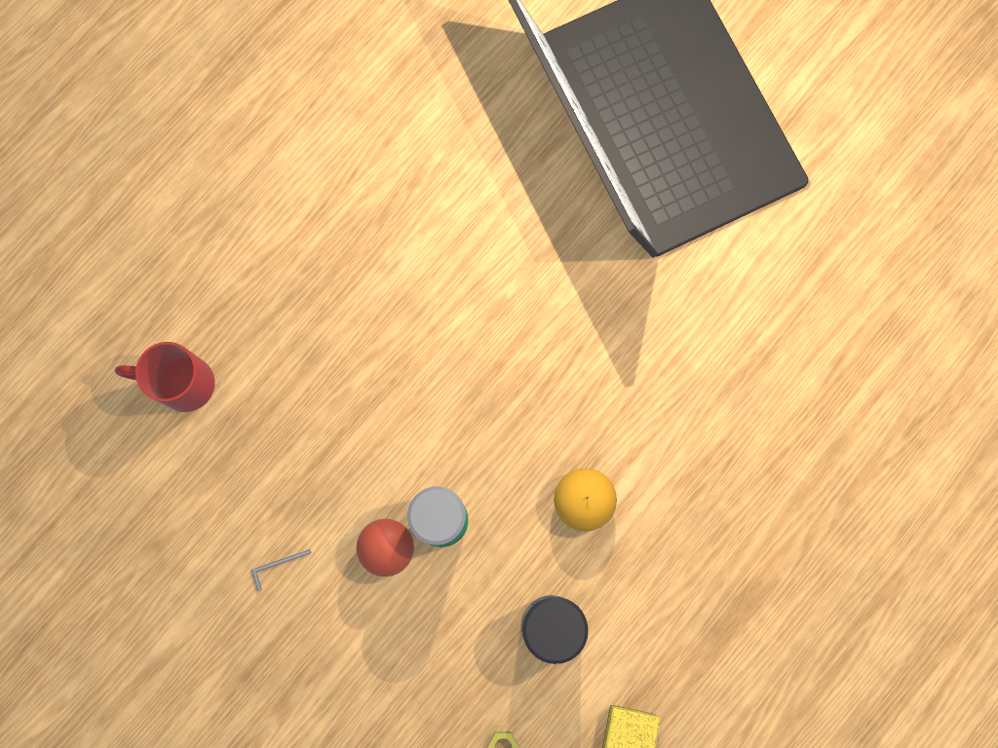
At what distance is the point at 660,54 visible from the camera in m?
1.516

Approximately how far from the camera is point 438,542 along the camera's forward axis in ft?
4.272

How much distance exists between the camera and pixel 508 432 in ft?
4.738

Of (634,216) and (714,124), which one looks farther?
(714,124)

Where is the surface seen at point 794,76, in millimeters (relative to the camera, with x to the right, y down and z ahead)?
(390, -393, 1524)

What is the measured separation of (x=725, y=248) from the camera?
148.4 centimetres

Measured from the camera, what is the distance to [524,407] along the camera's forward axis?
145.0cm

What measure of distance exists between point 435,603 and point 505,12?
2.554ft

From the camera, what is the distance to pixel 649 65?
151.3 centimetres

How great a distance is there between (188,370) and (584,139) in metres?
0.574

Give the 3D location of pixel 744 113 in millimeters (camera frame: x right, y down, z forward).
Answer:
(319, -339, 1503)

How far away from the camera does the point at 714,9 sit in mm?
1529

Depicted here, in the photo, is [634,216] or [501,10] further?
[501,10]

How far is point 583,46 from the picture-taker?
4.981ft

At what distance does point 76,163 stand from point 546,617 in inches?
33.12

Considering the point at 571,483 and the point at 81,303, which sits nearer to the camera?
the point at 571,483

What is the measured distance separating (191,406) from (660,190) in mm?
651
